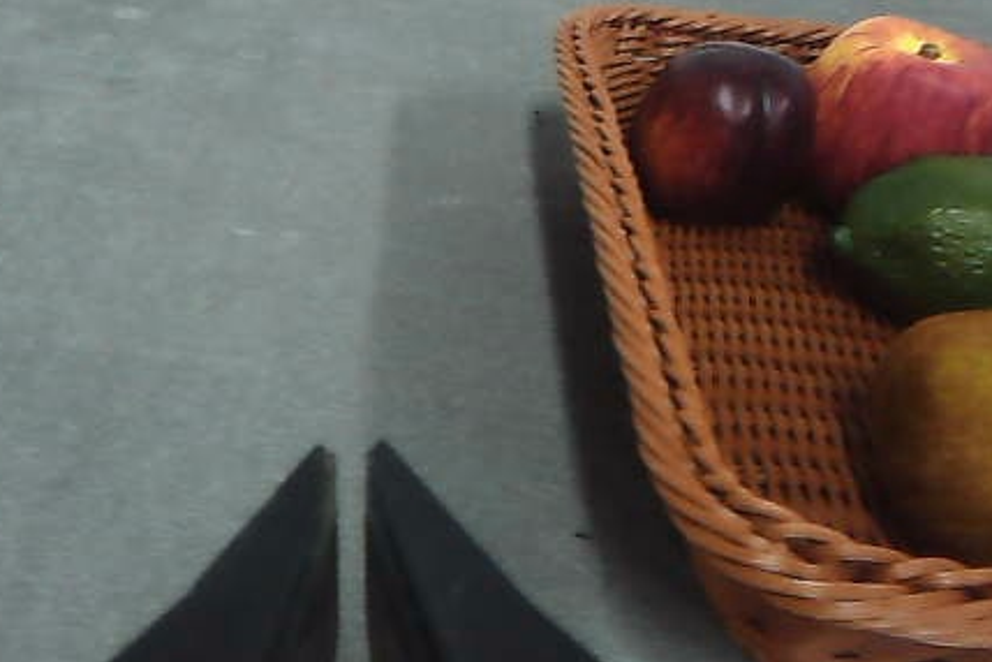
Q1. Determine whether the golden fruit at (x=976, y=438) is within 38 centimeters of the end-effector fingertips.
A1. yes

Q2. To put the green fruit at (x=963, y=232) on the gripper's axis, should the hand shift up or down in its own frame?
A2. down

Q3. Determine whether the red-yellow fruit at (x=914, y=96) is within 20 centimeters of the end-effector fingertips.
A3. no

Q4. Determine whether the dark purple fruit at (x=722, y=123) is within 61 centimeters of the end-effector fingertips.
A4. yes

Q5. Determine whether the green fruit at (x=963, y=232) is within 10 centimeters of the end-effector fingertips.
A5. no

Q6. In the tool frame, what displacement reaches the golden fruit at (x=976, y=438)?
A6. 14.6 centimeters to the right, 6.4 centimeters down and 11.1 centimeters forward

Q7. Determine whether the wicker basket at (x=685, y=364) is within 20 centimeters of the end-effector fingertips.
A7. yes

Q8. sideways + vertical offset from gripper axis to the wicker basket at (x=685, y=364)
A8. 7.4 centimeters to the right and 4.1 centimeters down

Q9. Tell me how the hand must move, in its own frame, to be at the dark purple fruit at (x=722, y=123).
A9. 12.5 centimeters to the right, 2.3 centimeters down and 24.3 centimeters forward

